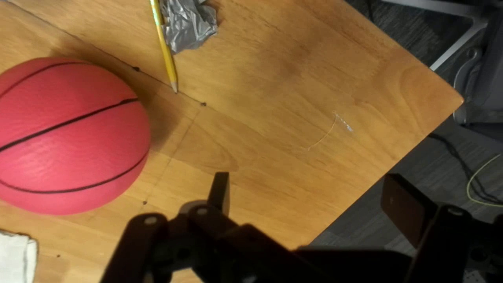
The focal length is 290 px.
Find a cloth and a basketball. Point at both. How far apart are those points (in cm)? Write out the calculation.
Cloth: pixel (18, 246), depth ≈ 37.8 cm
Basketball: pixel (76, 129), depth ≈ 18.9 cm
Gap across the image ≈ 24.0 cm
Depth gap = 37.8 - 18.9 = 18.9 cm
Straight-line distance = √(gap across the image² + depth gap²) = √(24.0² + 18.9²) = 30.5 cm
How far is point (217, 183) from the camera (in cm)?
14.3
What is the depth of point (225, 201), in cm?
13.3
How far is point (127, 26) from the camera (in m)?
0.245
